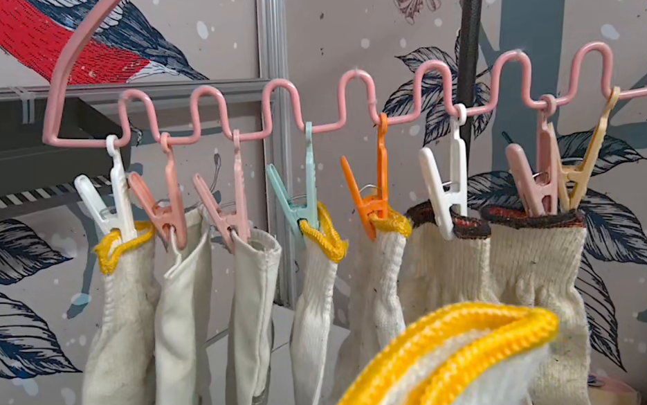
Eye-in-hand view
**Tell me if the surface at (x=267, y=68) is farther away than the surface at (x=639, y=315). Return a boolean.**
True

**distance camera the surface at (x=638, y=323)
[inches]**
26.2

**How far does the surface at (x=591, y=268) lie from the point of view of this shot? [inches]**
27.0

**Calculate the distance from the surface at (x=267, y=68) to the surface at (x=191, y=33). [inches]**
6.5

**What's the length of the vector from the surface at (x=475, y=6) to the surface at (x=609, y=17)? [inches]**
13.0

**Can you estimate how far the surface at (x=591, y=268) is from the surface at (x=639, y=315)? [inches]**
3.5

**How far is the surface at (x=609, y=17) from where the picture was taken? [inches]**
24.3

